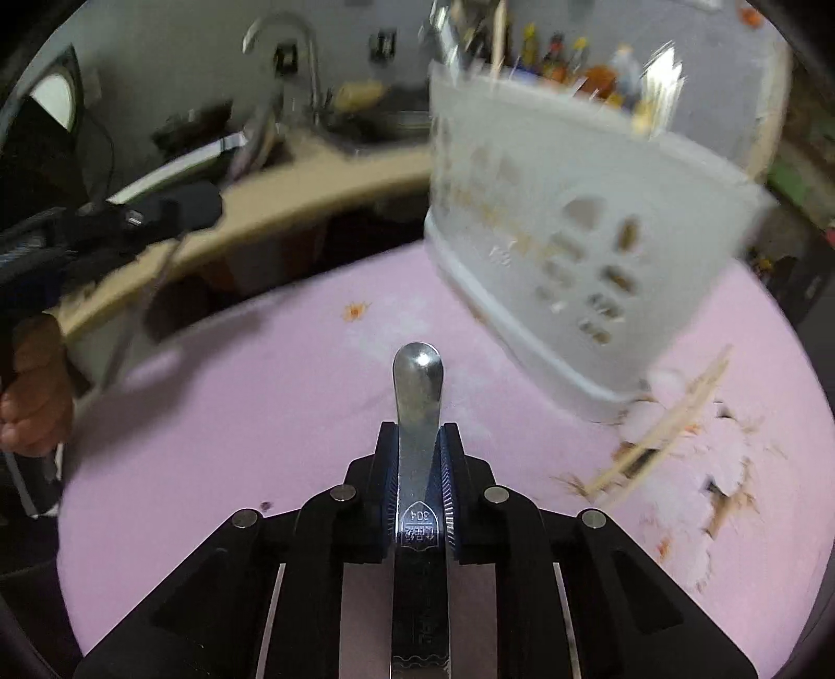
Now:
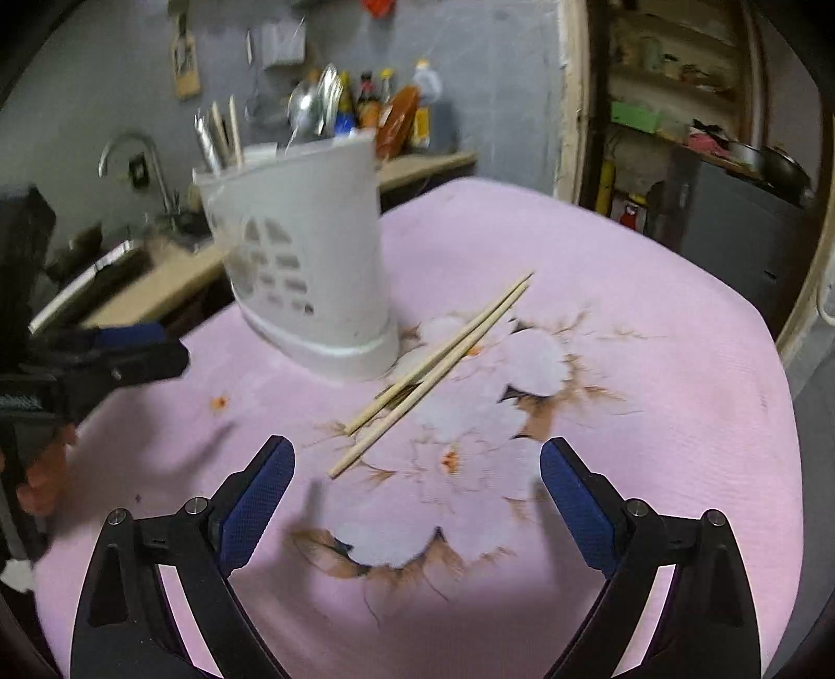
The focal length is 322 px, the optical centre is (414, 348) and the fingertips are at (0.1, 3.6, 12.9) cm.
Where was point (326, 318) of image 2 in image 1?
[621, 358]
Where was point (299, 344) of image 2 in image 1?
[541, 356]
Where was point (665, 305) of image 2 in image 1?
[803, 430]
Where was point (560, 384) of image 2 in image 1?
[736, 486]
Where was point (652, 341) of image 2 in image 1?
[790, 464]
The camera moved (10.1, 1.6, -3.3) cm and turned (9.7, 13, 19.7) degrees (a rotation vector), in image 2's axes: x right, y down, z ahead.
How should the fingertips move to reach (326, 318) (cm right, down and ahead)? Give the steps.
Match in image 1: (621, 358)
Lens distortion: too large to triangulate
Depth by eye ≈ 16.2 cm
Right of the camera = (x - centre x) * depth / focal length = (326 - 414) * 16.2 / 322 = -4.4 cm
Down from the camera = (y - centre y) * depth / focal length = (318 - 348) * 16.2 / 322 = -1.5 cm
From the fingertips = (right, down, depth) - fingertips = (-4.4, -1.5, 16.2) - (0.1, 3.6, 12.9) = (-4.5, -5.1, 3.3) cm
Between the fingers? no
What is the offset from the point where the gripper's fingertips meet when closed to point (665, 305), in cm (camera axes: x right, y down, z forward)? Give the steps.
Match in image 1: (803, 430)
Lens distortion: too large to triangulate
Depth by eye ≈ 20.9 cm
Right of the camera ≈ 21.2 cm
Down from the camera ≈ -3.6 cm
From the fingertips = (right, down, depth) - fingertips = (21.2, -3.6, 20.9) - (0.1, 3.6, 12.9) = (21.1, -7.2, 8.0) cm
Between the fingers? no
